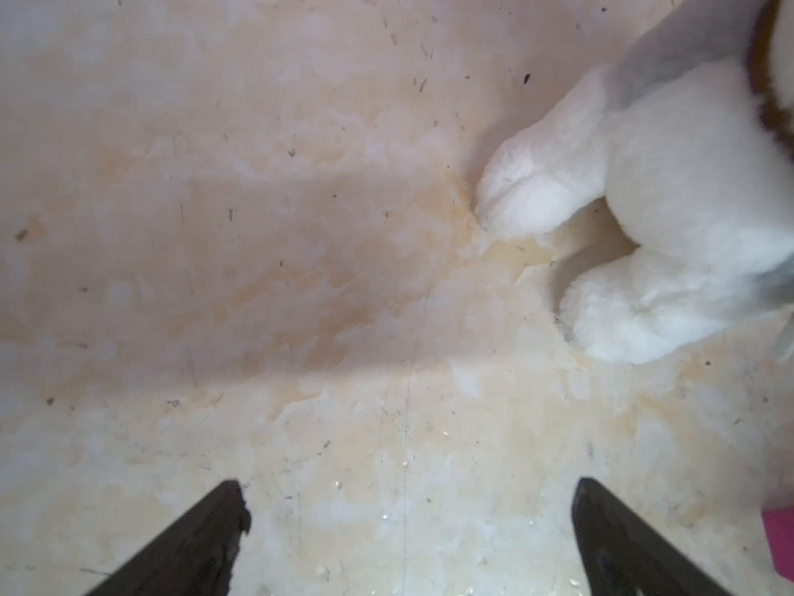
Along where the gripper points, the separation between its tips and the plush dog is 5.3 centimeters.
In the eye-in-hand camera, the up/down gap between the gripper's aim and the plush dog is 8.4 centimeters up.
Taken left-right from the claw, the plush dog is located 9.8 centimeters right.
